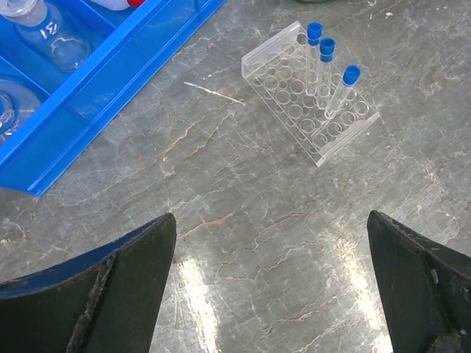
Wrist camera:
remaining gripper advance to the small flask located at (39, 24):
20.5 cm
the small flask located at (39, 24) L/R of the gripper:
left
